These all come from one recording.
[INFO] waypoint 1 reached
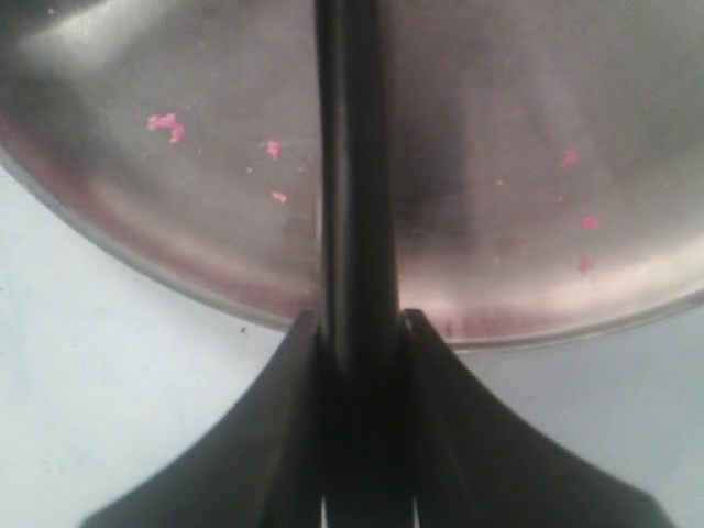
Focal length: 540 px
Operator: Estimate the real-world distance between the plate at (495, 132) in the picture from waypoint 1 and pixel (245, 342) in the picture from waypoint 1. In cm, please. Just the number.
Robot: 8.0
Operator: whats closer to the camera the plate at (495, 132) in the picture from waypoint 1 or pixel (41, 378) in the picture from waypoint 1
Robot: plate at (495, 132) in the picture from waypoint 1
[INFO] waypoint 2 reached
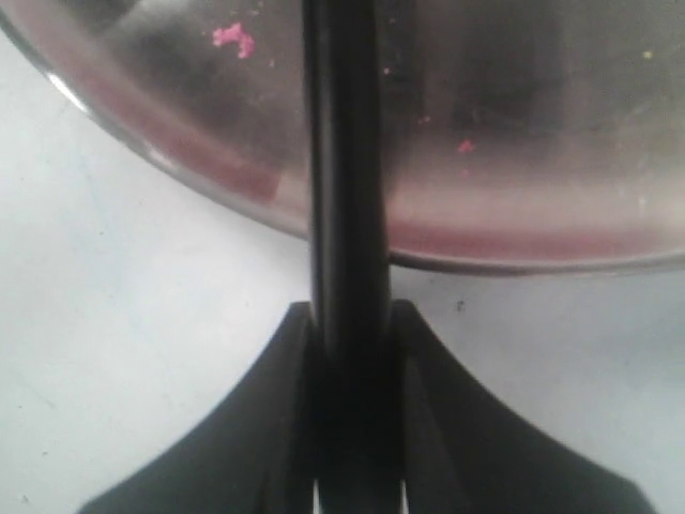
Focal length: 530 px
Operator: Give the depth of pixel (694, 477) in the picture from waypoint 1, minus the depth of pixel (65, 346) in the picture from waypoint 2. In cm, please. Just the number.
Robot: -2.5
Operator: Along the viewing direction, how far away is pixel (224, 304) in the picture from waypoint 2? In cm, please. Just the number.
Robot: 13.7
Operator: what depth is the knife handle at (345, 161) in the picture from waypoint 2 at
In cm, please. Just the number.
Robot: 10.4
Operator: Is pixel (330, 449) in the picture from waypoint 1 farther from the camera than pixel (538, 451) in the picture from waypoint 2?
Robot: Yes
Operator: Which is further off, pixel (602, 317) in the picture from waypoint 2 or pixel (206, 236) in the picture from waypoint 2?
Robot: pixel (206, 236) in the picture from waypoint 2
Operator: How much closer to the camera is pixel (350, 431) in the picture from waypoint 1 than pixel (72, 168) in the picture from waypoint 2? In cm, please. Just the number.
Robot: 3.3
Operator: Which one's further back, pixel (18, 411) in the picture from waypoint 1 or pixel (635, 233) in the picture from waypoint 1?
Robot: pixel (18, 411) in the picture from waypoint 1
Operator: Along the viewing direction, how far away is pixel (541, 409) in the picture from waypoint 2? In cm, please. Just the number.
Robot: 12.2
